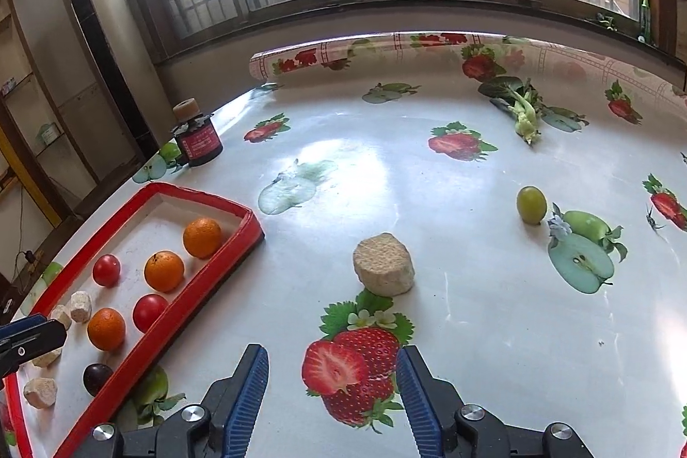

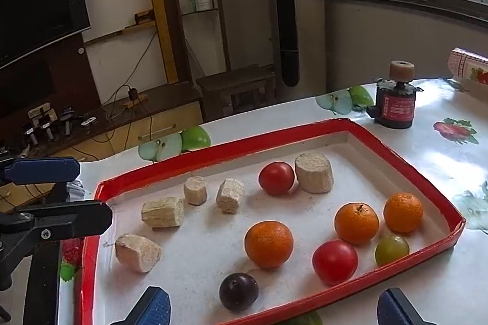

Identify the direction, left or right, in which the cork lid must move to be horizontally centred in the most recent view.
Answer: left
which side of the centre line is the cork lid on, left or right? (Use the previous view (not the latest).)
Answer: left
